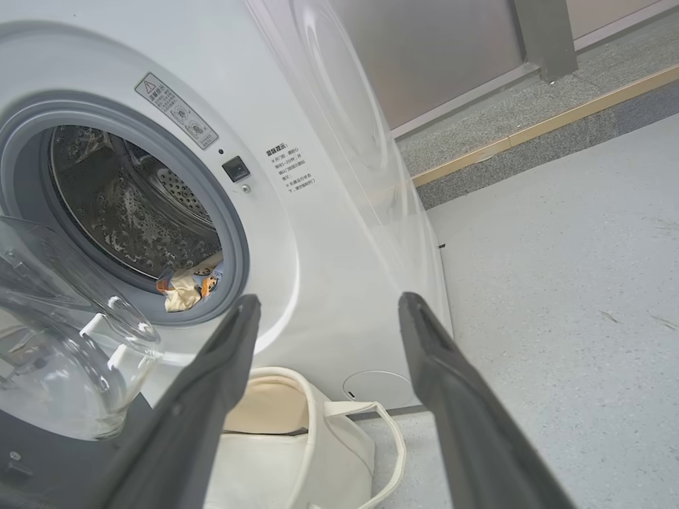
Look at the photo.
Please report the distance between the lens and the surface at x=586, y=443. Answer in cm.

approx. 43.5cm

depth from camera for the surface at x=224, y=164
Answer in cm.

approx. 35.2cm

What's the distance from my viewpoint to the surface at x=324, y=47? Answer in cm.

approx. 42.1cm

Check which of the surface at x=468, y=242 and the surface at x=382, y=400 is farther from the camera.

the surface at x=468, y=242

